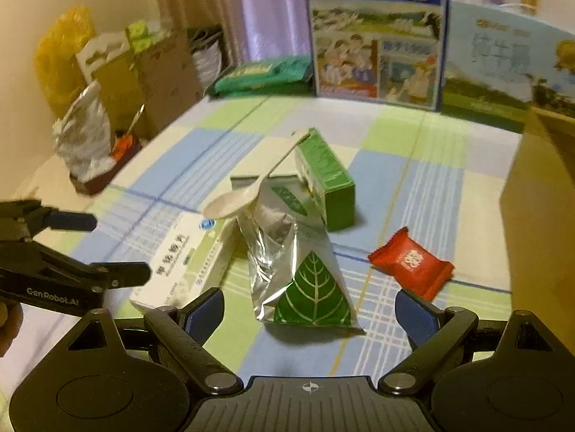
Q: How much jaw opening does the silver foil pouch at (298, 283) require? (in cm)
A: 7.8 cm
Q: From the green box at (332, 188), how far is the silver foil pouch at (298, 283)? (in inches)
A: 3.7 in
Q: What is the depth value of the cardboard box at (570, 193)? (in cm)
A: 14.9 cm
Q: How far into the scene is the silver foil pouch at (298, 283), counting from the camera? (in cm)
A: 23.0 cm
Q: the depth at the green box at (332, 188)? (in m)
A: 0.276 m
